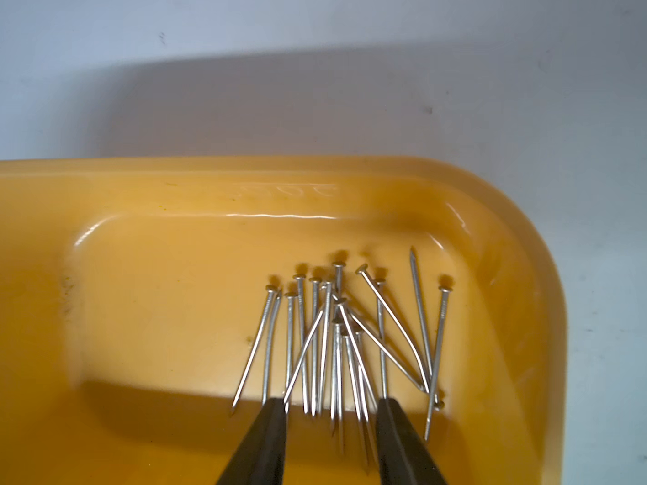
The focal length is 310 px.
fingertip plane to the nail at pixel 271,290 ... 7 centimeters.
required lateral move for the nail at pixel 271,290 ... Left.
